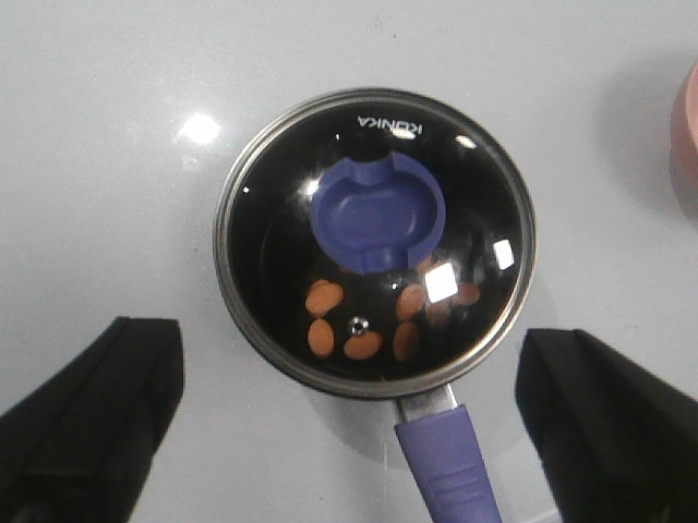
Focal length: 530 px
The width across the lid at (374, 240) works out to 17.0 centimeters.
